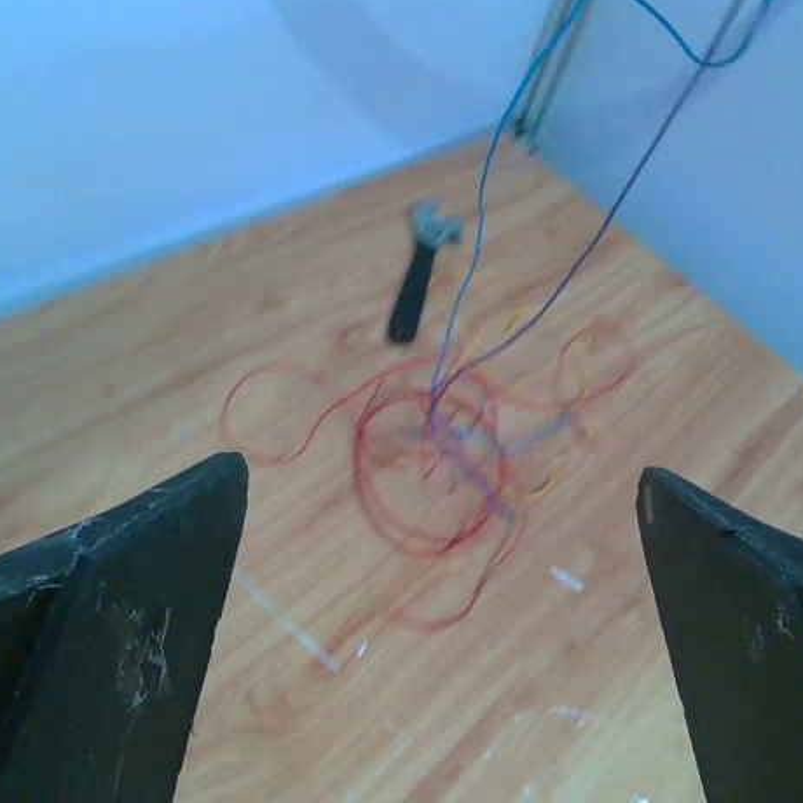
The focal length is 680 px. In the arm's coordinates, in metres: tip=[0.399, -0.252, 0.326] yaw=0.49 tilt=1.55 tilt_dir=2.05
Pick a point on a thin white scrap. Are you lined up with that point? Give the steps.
Thin white scrap: at (259, 594)
Spot straight below the gripper: (325, 751)
Offset right in the picture ≈ -0.053 m
Offset up in the picture ≈ 0.086 m
Picture right, in the arm's axes = (cos(yaw), sin(yaw)) = (cos(0.49), sin(0.49)) = (0.882, 0.471)
Picture up, in the arm's axes = (-sin(yaw), cos(yaw)) = (-0.471, 0.882)
Move = offset right × picture right + offset up × picture up = -0.053 × (0.882, 0.471) + 0.086 × (-0.471, 0.882) = (-0.087, 0.051) m
Target = tip + move = (0.399, -0.252) + (-0.087, 0.051) = (0.312, -0.201) m
Length of the move = √((-0.087)² + 0.051²) = 0.101 m
Lined up (within 0.02 m)? 0.101 ≥ 0.02, so no
